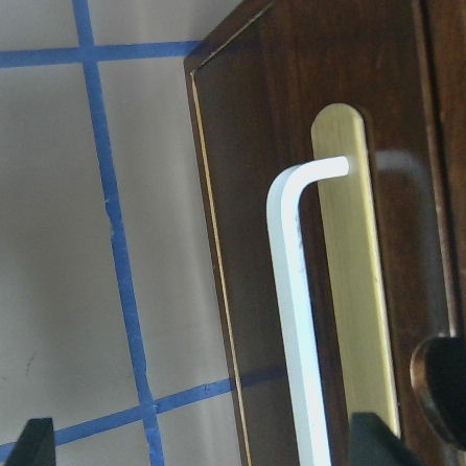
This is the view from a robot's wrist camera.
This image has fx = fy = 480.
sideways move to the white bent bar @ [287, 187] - right 3.4 centimetres
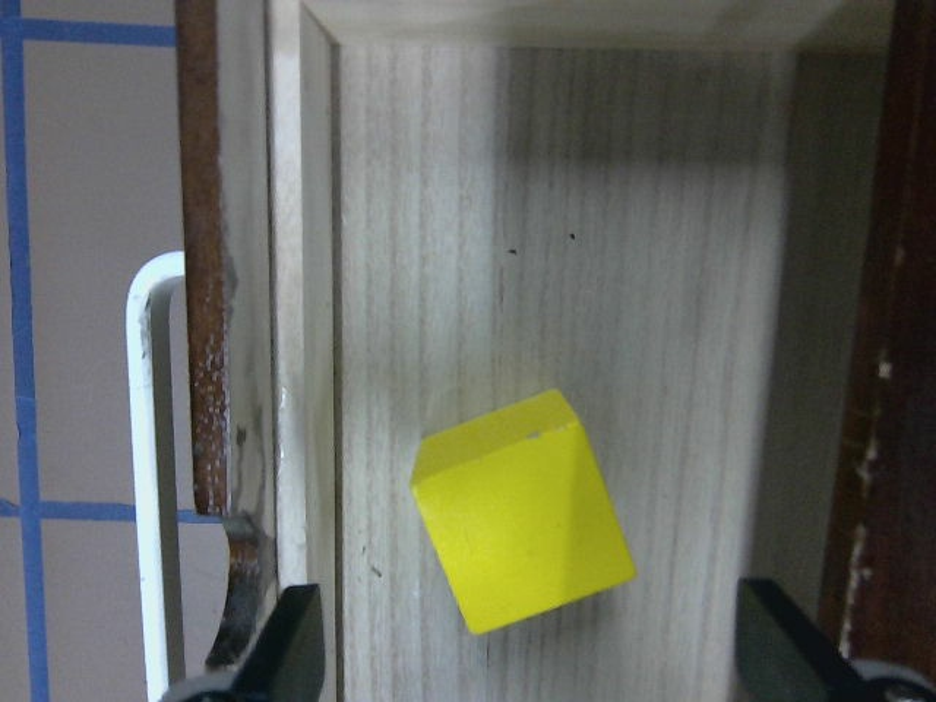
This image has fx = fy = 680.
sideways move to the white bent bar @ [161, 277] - left 10.2 centimetres
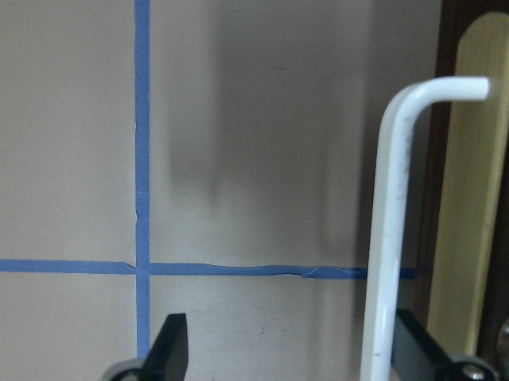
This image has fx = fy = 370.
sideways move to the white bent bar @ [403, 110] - right 4.4 centimetres
